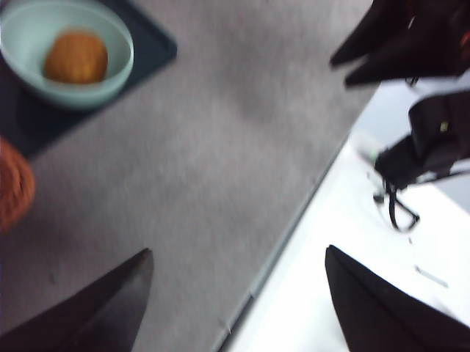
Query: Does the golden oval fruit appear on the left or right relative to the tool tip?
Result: left
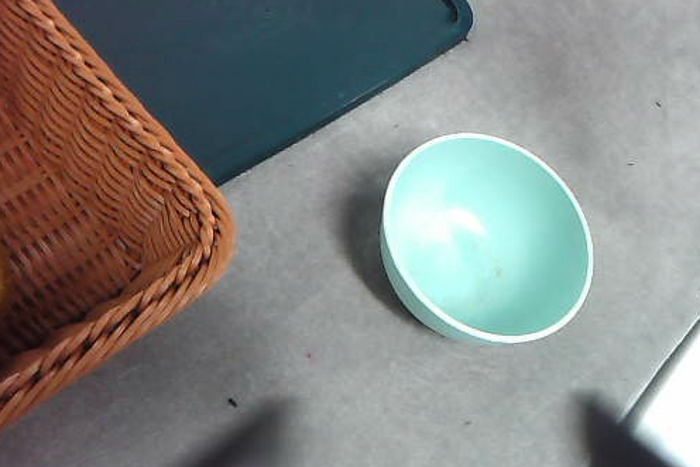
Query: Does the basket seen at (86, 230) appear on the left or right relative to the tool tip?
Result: left
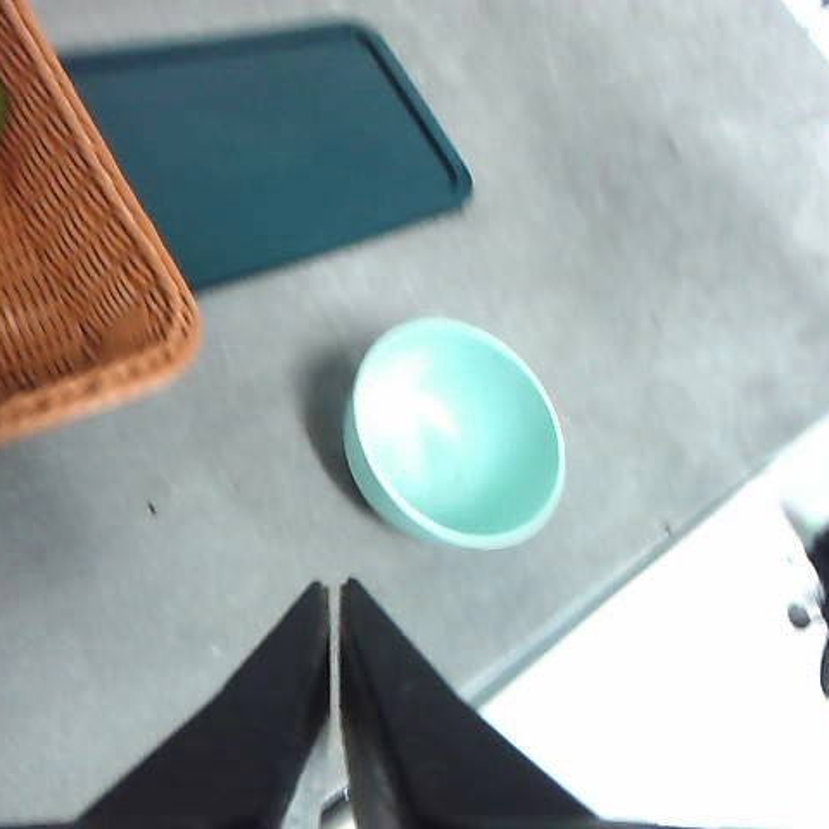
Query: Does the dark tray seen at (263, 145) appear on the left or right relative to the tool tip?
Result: left
